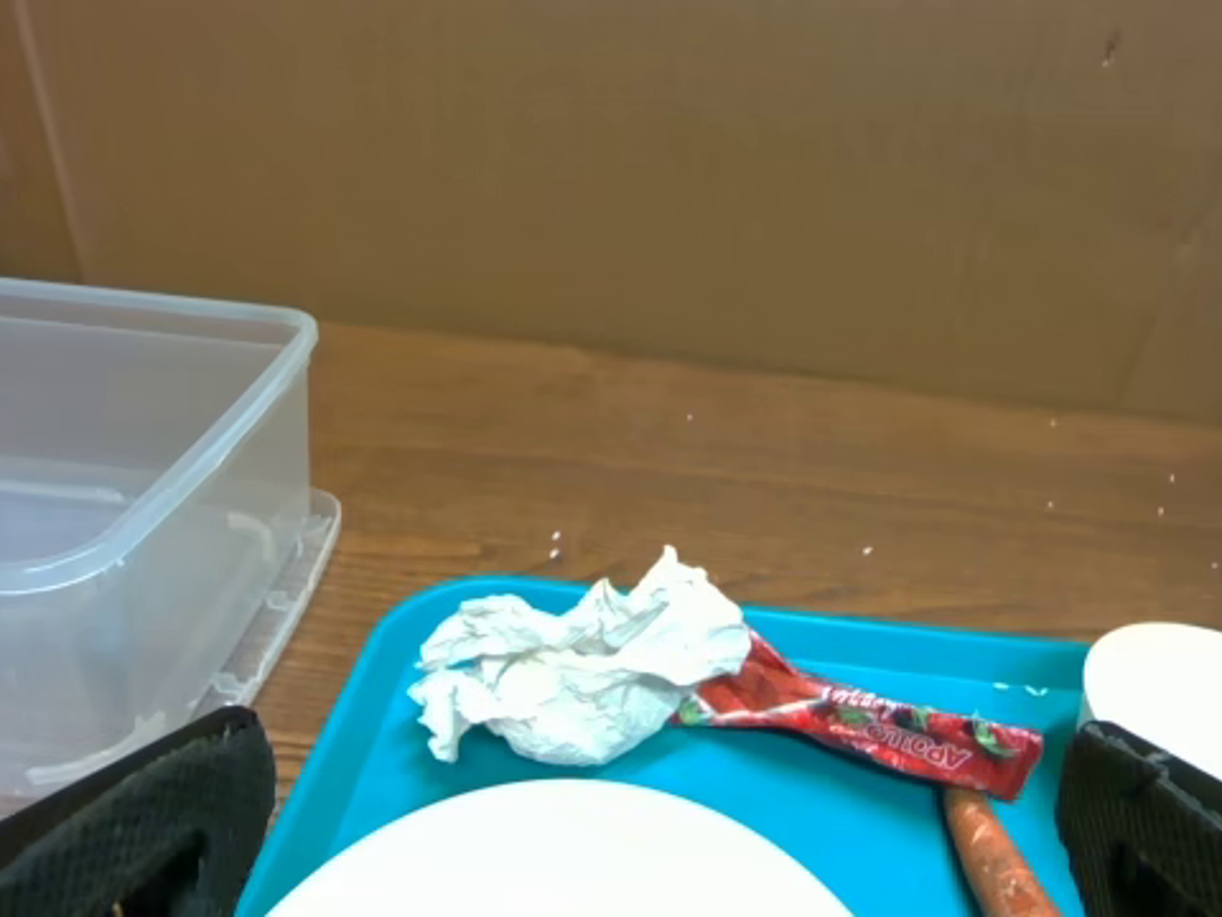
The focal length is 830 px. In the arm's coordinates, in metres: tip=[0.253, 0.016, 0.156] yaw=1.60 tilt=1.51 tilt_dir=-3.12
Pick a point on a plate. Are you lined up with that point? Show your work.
Plate: pixel (591, 854)
Going straight down, the gripper lands: below the picture
Gap right in the picture ≈ -0.003 m
Gap up in the picture ≈ 0.089 m
Picture right, in the arm's axes = (cos(yaw), sin(yaw)) = (cos(1.60), sin(1.60)) = (-0.029, 1.000)
Picture up, in the arm's axes = (-sin(yaw), cos(yaw)) = (-1.000, -0.029)
Move = gap right × picture right + gap up × picture up = -0.003 × (-0.029, 1.000) + 0.089 × (-1.000, -0.029) = (-0.089, -0.006) m
New position = tip + move = (0.253, 0.016) + (-0.089, -0.006) = (0.164, 0.010) m
Distance to move = √((-0.089)² + (-0.006)²) = 0.089 m
Lined up (within 0.02 m)? 0.089 ≥ 0.02, so no
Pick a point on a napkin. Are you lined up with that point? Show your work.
Napkin: pixel (579, 668)
Going straight down, the gripper lands: below the picture
Gap right in the picture ≈ -0.014 m
Gap up in the picture ≈ 0.139 m
Picture right, in the arm's axes = (cos(yaw), sin(yaw)) = (cos(1.60), sin(1.60)) = (-0.029, 1.000)
Picture up, in the arm's axes = (-sin(yaw), cos(yaw)) = (-1.000, -0.029)
Move = gap right × picture right + gap up × picture up = -0.014 × (-0.029, 1.000) + 0.139 × (-1.000, -0.029) = (-0.139, -0.018) m
New position = tip + move = (0.253, 0.016) + (-0.139, -0.018) = (0.114, -0.002) m
Distance to move = √((-0.139)² + (-0.018)²) = 0.140 m
Lined up (within 0.02 m)? 0.140 ≥ 0.02, so no
